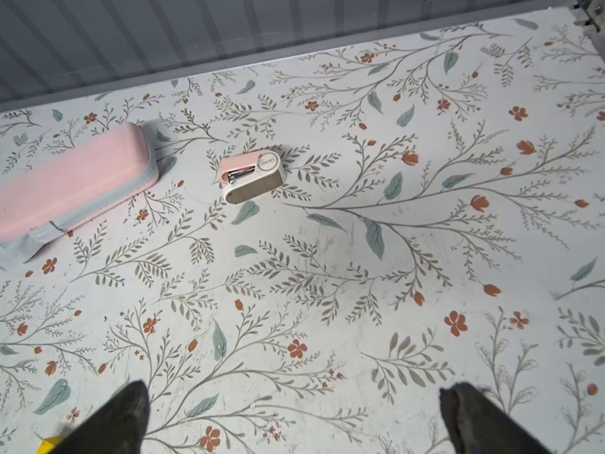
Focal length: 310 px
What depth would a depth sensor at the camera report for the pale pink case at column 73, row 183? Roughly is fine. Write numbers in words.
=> thirty-one centimetres
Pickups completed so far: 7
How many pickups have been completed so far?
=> 7 pickups
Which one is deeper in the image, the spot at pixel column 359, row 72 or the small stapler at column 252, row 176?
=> the spot at pixel column 359, row 72
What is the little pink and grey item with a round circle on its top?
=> A small stapler
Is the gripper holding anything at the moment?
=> No, nothing
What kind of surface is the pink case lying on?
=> A white floral-patterned surface
